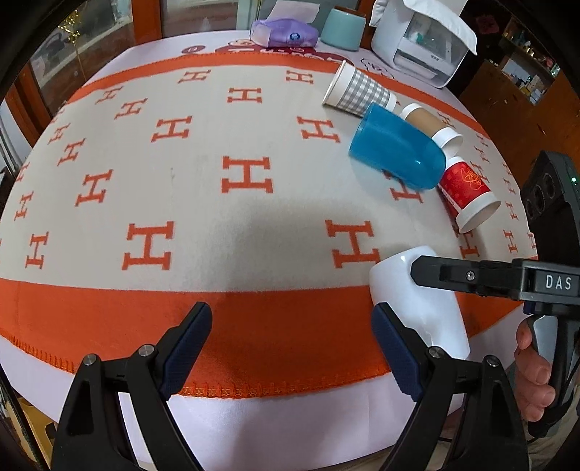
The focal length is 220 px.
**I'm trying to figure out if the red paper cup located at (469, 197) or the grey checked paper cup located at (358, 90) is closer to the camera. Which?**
The red paper cup

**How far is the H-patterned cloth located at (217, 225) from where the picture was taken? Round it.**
Around 7 in

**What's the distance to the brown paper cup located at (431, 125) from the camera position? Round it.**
Around 8 in

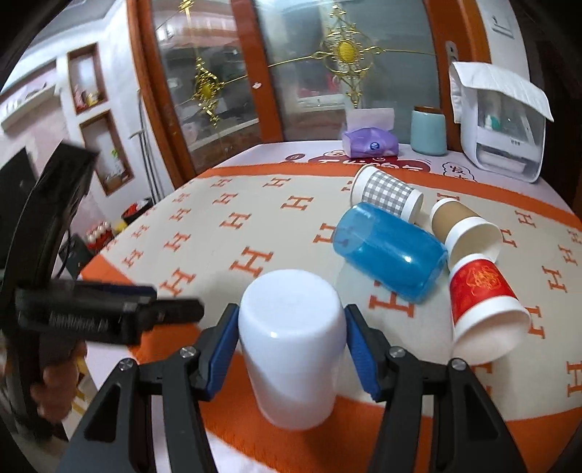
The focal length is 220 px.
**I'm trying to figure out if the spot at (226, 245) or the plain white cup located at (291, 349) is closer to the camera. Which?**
The plain white cup located at (291, 349)

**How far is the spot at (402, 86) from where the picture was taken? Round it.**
Around 20 in

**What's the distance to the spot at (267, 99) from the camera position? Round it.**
Around 28 in

